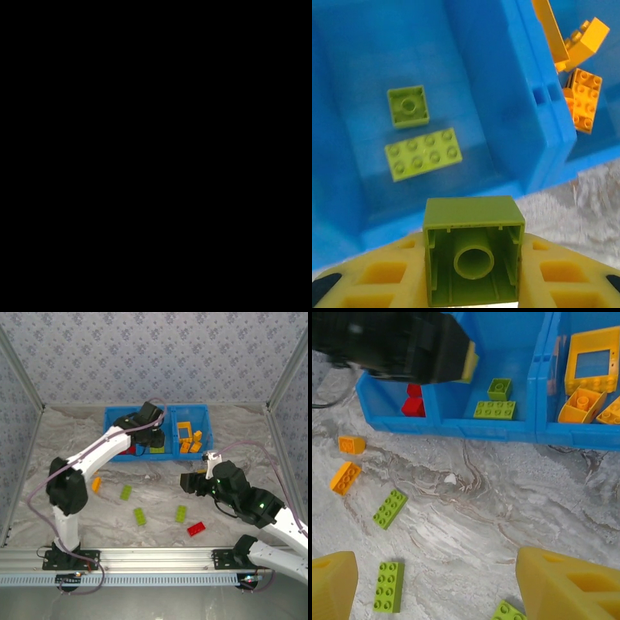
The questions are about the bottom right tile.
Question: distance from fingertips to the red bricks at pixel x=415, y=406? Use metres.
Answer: 0.404

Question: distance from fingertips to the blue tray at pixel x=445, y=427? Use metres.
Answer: 0.312

